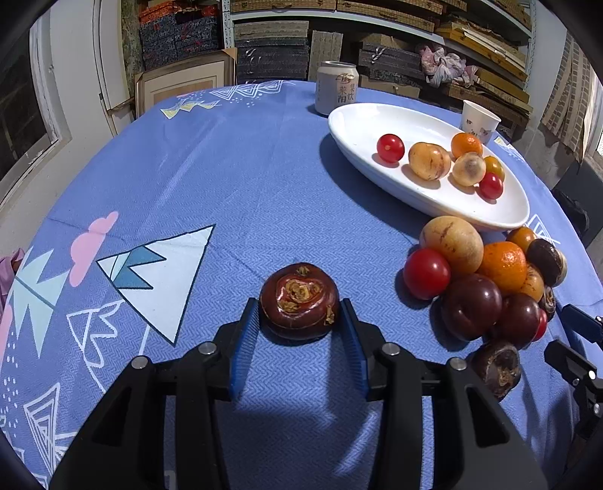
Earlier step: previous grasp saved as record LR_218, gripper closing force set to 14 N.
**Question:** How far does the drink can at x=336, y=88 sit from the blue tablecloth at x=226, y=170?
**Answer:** Approximately 20.9 cm

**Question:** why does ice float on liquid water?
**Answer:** Ice is less dense than liquid water because its molecules spread out when it freezes.

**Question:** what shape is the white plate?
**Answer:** oval

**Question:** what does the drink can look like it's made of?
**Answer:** It looks like it's made of thin metal.

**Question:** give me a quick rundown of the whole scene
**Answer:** A black gripper is open around a dark brown round item on a table with a patterned blue cloth. To the right there's a pile of mixed fruit and veg, with more on a white plate behind it. A can and a paper cup sit near the back, with shelves of flat boxes or panels beyond the table.

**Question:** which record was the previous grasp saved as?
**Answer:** LR_218

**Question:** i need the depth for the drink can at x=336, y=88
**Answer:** Approximately 27.5 cm

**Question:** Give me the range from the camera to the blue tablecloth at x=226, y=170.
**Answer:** Approximately 21.4 cm

